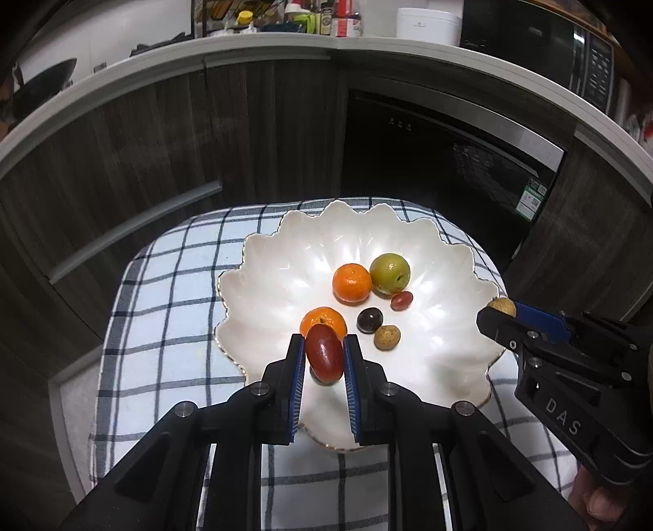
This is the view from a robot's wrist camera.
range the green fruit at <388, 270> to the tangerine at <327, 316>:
9cm
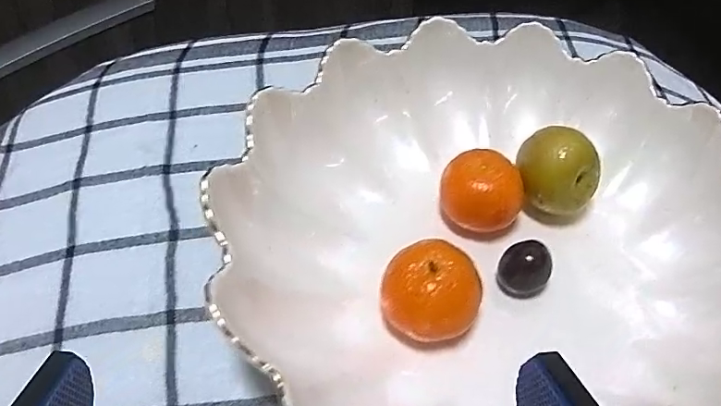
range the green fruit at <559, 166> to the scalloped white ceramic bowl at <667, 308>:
10cm
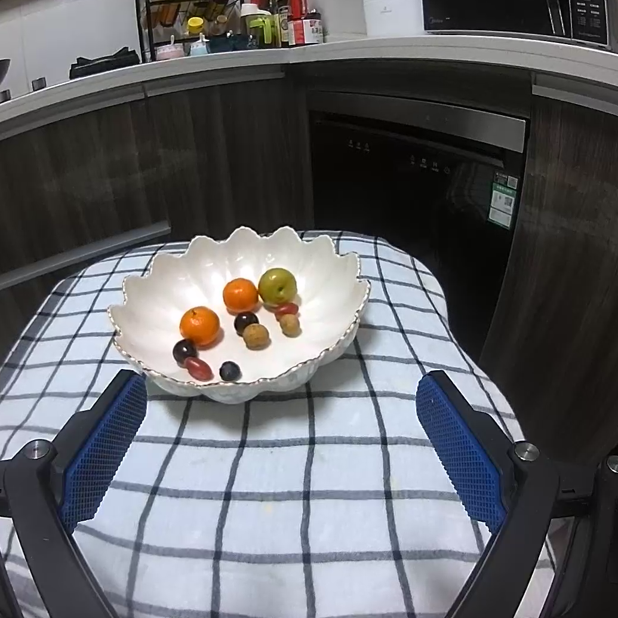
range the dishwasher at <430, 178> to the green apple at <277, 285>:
38cm
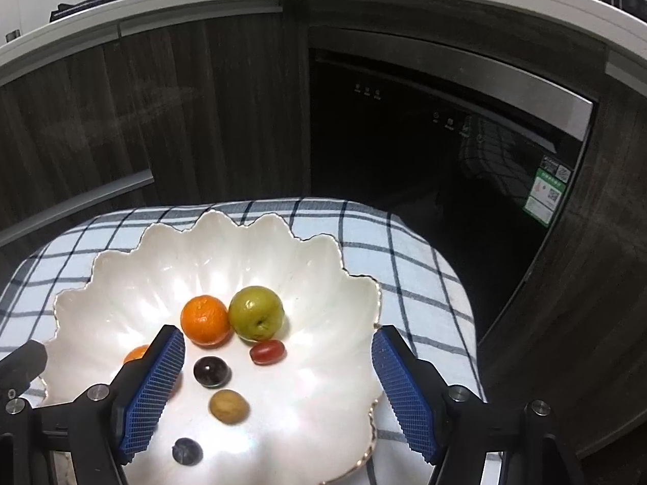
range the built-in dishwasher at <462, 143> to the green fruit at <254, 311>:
38cm
